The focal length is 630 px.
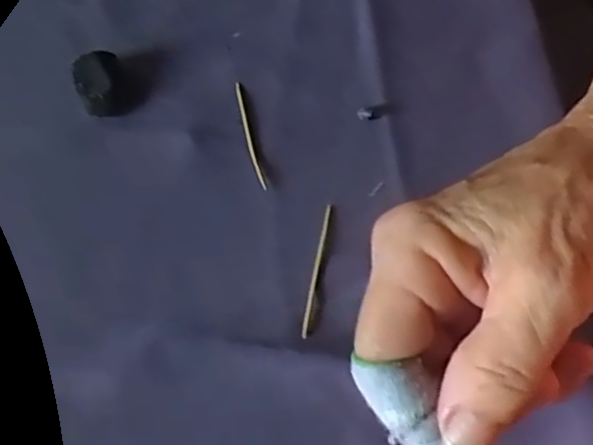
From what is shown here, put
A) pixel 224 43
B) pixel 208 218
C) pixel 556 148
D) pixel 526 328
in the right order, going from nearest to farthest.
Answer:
1. pixel 526 328
2. pixel 556 148
3. pixel 208 218
4. pixel 224 43

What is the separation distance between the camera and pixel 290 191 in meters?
0.284

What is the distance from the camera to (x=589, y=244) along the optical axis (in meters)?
0.169

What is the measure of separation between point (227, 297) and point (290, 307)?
27 mm

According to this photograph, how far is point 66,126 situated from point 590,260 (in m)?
0.240

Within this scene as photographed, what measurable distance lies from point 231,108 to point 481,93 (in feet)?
0.398

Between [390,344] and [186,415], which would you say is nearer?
[390,344]

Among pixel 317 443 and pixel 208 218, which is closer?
pixel 317 443

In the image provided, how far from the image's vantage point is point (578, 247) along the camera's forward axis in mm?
168

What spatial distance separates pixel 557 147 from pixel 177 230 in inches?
6.34

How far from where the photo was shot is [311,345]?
0.249m

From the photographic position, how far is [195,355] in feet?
0.811

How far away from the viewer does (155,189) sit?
11.25 inches

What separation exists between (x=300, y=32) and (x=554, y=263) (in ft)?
0.663

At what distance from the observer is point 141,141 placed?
296mm

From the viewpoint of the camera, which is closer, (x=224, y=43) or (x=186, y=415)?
(x=186, y=415)

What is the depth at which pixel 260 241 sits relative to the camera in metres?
0.273

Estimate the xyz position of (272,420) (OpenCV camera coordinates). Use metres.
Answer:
(-0.009, 0.074, 0.234)

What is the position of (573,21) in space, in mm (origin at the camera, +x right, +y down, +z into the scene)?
(252, -182, 570)

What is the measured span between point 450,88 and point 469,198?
130mm

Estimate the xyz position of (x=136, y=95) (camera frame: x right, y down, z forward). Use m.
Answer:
(-0.077, -0.061, 0.302)

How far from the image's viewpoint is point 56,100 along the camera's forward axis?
30.5 cm

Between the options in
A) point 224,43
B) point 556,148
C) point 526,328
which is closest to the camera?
point 526,328
